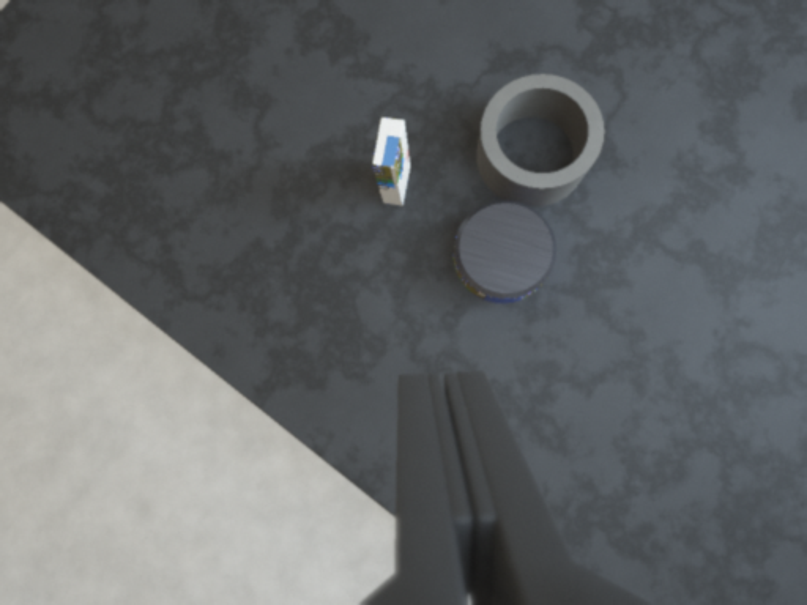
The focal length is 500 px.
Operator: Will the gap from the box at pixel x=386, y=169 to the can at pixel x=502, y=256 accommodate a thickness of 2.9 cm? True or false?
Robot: true
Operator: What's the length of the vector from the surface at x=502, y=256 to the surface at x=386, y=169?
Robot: 11.8 cm
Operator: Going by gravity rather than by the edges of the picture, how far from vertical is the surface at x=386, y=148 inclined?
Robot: 90°
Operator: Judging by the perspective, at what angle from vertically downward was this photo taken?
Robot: 9°
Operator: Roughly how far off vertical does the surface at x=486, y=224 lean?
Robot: 90°
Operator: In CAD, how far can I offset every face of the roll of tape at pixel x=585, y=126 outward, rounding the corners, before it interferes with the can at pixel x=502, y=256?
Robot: 0.9 cm
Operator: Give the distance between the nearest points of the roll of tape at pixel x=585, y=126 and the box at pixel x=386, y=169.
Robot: 6.3 cm
